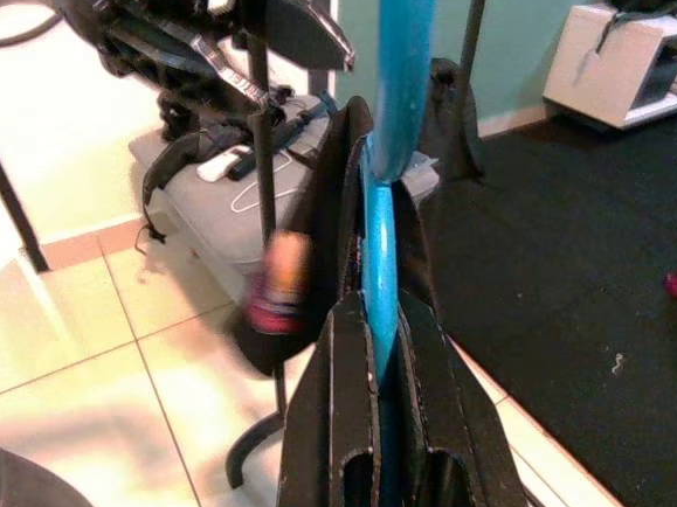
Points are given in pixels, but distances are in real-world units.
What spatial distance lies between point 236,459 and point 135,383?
1.139 ft

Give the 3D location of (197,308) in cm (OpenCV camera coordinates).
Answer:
(-35.9, 14.0, 118.6)

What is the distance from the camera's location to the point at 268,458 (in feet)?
3.031

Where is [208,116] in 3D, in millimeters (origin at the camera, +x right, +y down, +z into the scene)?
(-42, -45, 150)

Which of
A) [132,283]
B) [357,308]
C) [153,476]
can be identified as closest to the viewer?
[357,308]

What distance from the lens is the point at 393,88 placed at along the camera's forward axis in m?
0.068

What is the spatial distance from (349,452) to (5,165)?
1309 mm

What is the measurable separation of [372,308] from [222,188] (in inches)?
36.12

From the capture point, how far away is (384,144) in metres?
0.075

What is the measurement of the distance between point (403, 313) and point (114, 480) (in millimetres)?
999

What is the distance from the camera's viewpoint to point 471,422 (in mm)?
71

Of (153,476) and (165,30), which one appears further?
(153,476)

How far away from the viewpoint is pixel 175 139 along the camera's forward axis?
1.076 meters

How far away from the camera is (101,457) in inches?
35.94

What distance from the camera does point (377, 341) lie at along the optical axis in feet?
0.268

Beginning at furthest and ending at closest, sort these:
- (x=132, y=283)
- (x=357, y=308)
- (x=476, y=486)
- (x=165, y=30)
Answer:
1. (x=132, y=283)
2. (x=165, y=30)
3. (x=357, y=308)
4. (x=476, y=486)

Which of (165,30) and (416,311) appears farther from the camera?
(165,30)

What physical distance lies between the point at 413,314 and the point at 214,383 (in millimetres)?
1028

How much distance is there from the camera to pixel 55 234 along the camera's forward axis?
124.0 centimetres

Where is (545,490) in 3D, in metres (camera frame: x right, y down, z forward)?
(0.386, 0.442, 0.882)

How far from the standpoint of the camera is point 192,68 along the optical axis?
5.48 inches

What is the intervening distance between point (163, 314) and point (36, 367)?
28.7cm

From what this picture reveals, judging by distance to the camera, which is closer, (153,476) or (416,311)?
(416,311)
